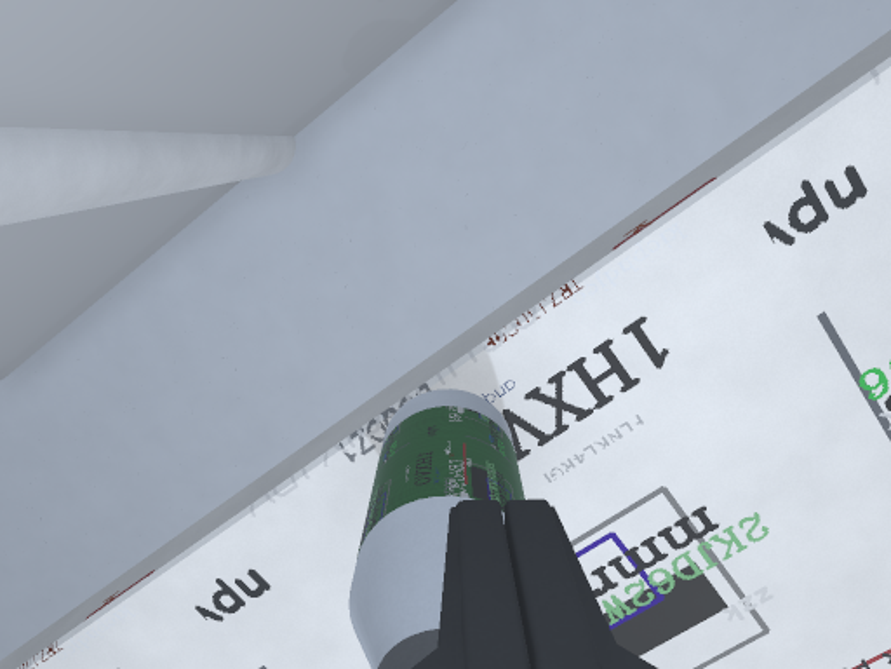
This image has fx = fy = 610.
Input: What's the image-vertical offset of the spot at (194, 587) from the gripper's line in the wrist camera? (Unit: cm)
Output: down 9.8 cm
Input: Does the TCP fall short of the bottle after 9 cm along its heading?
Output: no
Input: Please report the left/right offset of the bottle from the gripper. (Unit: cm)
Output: left 1.7 cm
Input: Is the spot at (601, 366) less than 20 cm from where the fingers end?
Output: yes
